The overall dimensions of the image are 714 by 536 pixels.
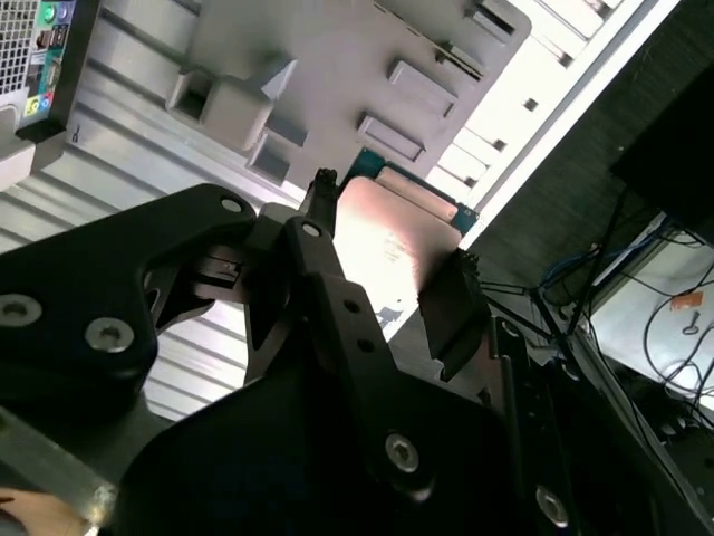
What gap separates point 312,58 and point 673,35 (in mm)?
1157

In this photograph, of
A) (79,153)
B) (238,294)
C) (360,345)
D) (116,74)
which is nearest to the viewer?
(360,345)

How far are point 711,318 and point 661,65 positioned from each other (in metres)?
0.79

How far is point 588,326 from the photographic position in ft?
3.80

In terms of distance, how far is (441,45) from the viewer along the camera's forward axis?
1.094ft

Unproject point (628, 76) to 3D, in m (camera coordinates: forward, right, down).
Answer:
(1.119, 0.700, -0.485)

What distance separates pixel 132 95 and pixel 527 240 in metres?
1.26

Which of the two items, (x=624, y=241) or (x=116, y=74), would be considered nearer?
(x=116, y=74)

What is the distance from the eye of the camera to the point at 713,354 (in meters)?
1.44

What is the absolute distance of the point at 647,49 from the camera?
3.560 ft

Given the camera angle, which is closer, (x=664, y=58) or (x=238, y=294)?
(x=238, y=294)

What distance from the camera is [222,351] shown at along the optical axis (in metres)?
0.51

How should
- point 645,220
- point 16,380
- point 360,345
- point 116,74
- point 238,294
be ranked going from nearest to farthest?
point 16,380 → point 360,345 → point 238,294 → point 116,74 → point 645,220

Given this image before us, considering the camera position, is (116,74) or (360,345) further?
(116,74)

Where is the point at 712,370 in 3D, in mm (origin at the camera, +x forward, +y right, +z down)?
(1479, 1208, 352)

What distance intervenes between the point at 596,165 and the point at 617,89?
8.15 inches

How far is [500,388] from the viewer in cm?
9.1

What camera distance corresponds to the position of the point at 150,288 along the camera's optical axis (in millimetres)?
83

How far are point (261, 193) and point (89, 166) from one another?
6.10 inches

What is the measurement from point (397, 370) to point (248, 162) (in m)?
0.30

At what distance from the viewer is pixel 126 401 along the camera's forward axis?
0.205 feet

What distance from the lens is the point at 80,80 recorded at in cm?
34.4

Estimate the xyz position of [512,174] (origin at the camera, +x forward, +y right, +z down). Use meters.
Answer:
(0.393, 0.140, -0.081)
